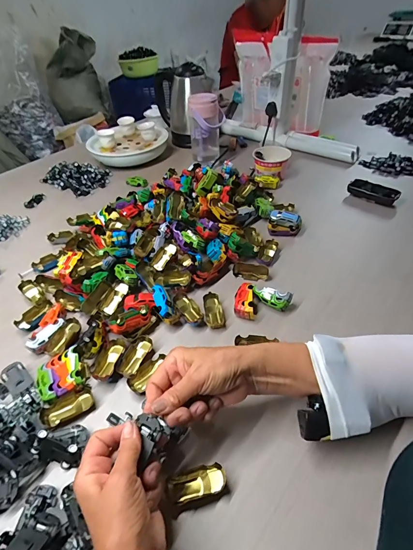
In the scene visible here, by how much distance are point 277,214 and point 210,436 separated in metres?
0.449

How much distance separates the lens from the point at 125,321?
46.7 centimetres

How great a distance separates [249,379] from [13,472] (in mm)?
279

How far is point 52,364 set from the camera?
1.442 ft

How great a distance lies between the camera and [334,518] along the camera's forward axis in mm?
319

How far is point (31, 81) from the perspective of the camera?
6.532 ft

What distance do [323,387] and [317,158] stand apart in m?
0.716

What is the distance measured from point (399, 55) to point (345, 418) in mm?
1140

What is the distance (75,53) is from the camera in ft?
6.397

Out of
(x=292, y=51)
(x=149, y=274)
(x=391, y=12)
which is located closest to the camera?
(x=149, y=274)

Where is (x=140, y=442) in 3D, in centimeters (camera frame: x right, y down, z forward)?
(-6.5, 16.4, 30.7)

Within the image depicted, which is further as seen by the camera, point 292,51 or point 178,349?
point 292,51

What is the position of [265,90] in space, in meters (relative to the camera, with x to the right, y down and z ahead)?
(0.170, -0.534, 0.906)

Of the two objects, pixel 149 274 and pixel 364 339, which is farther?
pixel 149 274

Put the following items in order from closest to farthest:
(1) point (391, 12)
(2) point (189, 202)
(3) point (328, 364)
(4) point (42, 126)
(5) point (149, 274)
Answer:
1. (3) point (328, 364)
2. (5) point (149, 274)
3. (2) point (189, 202)
4. (1) point (391, 12)
5. (4) point (42, 126)

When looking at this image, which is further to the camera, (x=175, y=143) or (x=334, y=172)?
(x=175, y=143)

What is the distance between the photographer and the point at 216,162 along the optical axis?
0.934m

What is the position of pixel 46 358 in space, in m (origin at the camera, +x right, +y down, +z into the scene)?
(-0.243, 0.127, 0.473)

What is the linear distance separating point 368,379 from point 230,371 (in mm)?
156

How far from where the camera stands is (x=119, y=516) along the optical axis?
24.9cm

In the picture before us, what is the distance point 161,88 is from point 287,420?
1029 mm

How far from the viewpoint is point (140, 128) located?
0.978 meters

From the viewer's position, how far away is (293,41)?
0.764 meters
